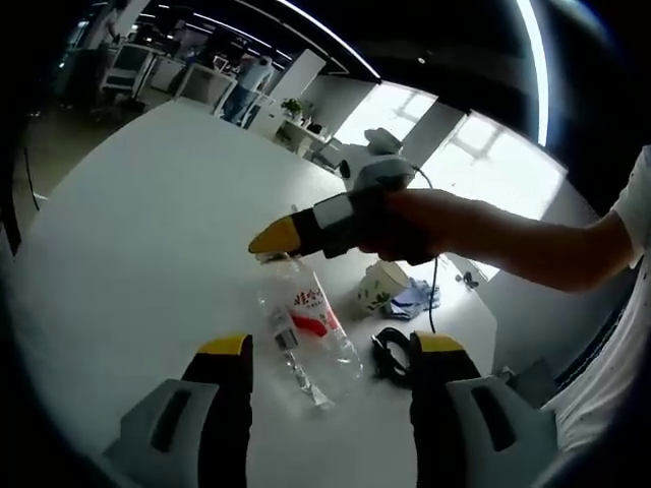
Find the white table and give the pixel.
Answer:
(132, 254)

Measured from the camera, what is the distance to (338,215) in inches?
6.89

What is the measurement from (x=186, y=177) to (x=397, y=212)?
32.8cm

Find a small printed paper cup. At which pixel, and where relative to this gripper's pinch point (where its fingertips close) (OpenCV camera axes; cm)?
(380, 286), offset (7.4, 1.3, 17.5)

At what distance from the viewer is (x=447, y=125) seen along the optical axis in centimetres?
254.1

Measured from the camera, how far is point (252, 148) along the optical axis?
0.612m

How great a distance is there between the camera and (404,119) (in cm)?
317.9

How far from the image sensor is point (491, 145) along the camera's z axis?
6.774ft

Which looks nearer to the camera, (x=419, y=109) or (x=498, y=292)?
(x=498, y=292)

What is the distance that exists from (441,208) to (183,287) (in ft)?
0.848

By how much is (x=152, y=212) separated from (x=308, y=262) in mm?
245

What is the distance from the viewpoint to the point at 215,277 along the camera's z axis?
0.662 feet

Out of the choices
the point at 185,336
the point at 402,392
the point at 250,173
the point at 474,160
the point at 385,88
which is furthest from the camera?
the point at 385,88

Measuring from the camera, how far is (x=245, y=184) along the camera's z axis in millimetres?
403

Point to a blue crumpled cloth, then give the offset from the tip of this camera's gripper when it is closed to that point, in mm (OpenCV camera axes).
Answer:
(417, 298), offset (214, 88, 359)

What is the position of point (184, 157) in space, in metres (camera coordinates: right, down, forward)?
(-0.287, -0.166, 0.324)

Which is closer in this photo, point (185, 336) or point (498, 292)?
point (185, 336)

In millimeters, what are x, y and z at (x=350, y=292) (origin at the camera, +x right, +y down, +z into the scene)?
(32, 84, 350)

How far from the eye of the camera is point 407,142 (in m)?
3.002

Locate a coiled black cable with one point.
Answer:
[391, 354]

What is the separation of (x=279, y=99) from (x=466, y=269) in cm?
568.4
